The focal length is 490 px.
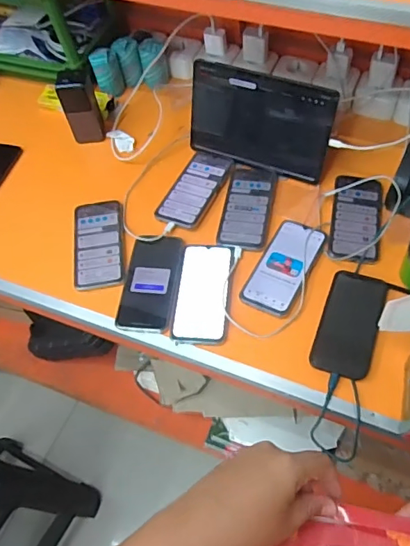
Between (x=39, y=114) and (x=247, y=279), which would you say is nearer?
(x=247, y=279)

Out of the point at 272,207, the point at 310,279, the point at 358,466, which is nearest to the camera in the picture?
the point at 310,279

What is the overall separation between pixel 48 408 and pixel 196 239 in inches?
48.28

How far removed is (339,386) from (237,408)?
1.868 feet

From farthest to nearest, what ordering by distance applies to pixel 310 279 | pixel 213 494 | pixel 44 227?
1. pixel 44 227
2. pixel 310 279
3. pixel 213 494

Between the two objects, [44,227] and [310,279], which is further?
[44,227]

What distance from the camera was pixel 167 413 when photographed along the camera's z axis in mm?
1291

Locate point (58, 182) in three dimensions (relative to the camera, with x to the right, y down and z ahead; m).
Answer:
(-0.286, -0.177, 0.968)

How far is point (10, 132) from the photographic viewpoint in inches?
38.09

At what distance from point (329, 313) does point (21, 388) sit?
1349mm

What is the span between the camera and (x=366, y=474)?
44.42 inches

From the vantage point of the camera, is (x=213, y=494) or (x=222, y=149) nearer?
(x=213, y=494)

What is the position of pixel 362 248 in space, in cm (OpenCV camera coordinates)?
(24.6, -3.9, 74.7)

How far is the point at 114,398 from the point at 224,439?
1.113 feet

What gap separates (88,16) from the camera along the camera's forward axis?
3.310 feet

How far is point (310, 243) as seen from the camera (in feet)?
2.491

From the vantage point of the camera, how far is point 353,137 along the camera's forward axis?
892 mm

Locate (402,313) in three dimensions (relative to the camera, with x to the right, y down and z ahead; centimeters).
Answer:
(24.6, 5.0, 59.2)

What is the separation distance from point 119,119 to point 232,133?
249mm

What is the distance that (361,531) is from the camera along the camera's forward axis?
406 mm

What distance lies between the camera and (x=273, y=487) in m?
0.371

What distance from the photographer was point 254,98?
0.816m

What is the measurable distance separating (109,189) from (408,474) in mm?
895
